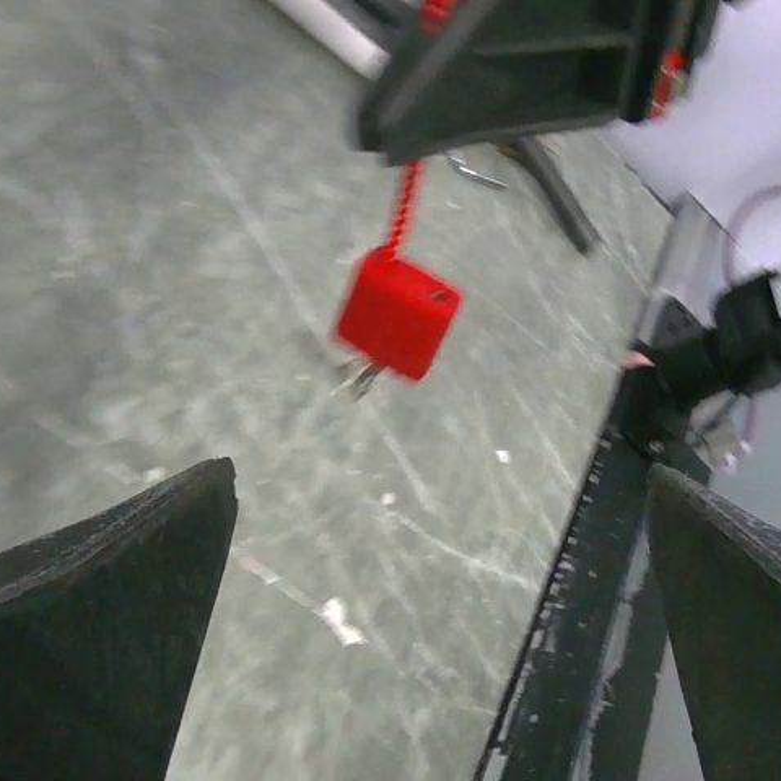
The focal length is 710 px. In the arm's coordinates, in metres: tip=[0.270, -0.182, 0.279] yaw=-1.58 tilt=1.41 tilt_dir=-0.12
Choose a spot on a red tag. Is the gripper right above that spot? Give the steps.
Red tag: pixel (401, 300)
Spot straight below the gripper: (159, 636)
Offset right in the picture: about 0.006 m
Offset up in the picture: about 0.068 m
Picture right, in the arm's axes = (cos(yaw), sin(yaw)) = (cos(-1.58), sin(-1.58)) = (-0.009, -1.000)
Picture up, in the arm's axes = (-sin(yaw), cos(yaw)) = (1.000, -0.009)
Move = offset right * picture right + offset up * picture up = 0.006 * (-0.009, -1.000) + 0.068 * (1.000, -0.009) = (0.068, -0.007) m
Target = tip + move = (0.270, -0.182) + (0.068, -0.007) = (0.338, -0.189) m
Length of the move = sqrt(0.068^2 + (-0.007)^2) = 0.068 m
Lined up (within 0.02 m)? 0.068 >= 0.02, so no
